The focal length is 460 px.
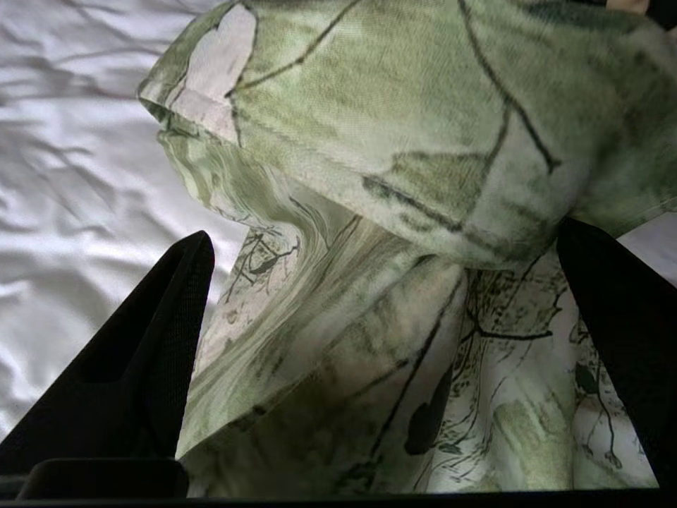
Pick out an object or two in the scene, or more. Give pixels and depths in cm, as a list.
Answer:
- shirt (428, 142): 8.1 cm

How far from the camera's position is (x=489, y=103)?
78 millimetres

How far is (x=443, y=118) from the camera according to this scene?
0.08 metres

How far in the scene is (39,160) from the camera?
1.038 feet

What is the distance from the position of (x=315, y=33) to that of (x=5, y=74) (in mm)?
380

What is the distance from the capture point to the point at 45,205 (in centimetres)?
30.0

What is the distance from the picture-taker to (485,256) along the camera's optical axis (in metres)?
0.08

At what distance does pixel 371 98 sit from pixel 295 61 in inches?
0.75

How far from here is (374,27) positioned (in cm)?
8.4

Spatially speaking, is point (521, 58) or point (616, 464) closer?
point (521, 58)

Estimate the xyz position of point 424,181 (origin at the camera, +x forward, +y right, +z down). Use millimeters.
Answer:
(80, 15, -13)

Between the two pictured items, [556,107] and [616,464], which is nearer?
[556,107]

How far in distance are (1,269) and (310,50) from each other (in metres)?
0.28

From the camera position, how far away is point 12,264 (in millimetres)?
280

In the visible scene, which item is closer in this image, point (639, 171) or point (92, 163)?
point (639, 171)

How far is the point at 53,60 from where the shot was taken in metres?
0.37

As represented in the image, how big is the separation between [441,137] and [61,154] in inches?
12.77

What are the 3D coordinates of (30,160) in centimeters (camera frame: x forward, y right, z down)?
(31.6, -21.1, -6.4)
